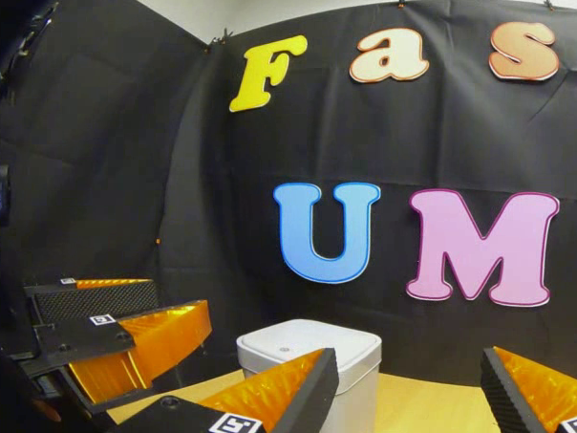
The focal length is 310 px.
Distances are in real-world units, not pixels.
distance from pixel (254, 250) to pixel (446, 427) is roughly 77.3 cm
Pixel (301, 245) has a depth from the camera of 85.6 cm.
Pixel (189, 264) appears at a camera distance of 92.1 cm.
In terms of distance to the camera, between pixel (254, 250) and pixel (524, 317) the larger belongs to pixel (254, 250).
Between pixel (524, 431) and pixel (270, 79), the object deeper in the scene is pixel (270, 79).
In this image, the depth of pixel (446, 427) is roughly 45.6 cm.
